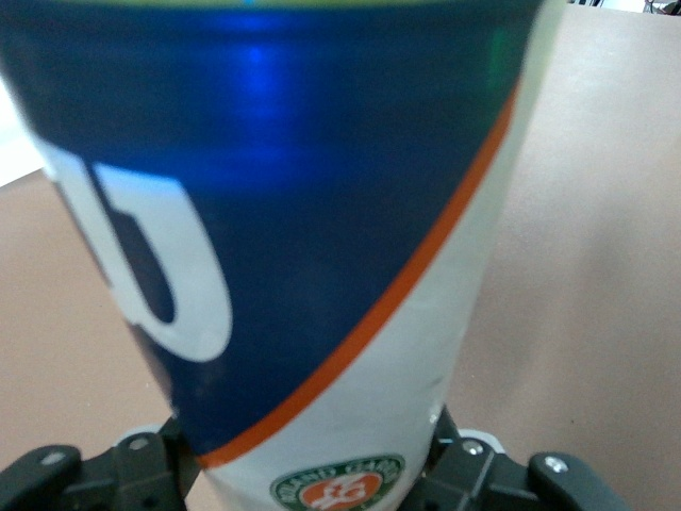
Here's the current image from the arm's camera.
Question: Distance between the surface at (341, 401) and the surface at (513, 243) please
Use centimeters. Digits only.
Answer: 28.3

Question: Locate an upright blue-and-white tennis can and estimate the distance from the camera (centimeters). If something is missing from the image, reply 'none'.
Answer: (319, 265), 6.6 cm

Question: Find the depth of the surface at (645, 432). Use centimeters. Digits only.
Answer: 21.3

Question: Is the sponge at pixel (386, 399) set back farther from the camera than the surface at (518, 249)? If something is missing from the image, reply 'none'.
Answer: none

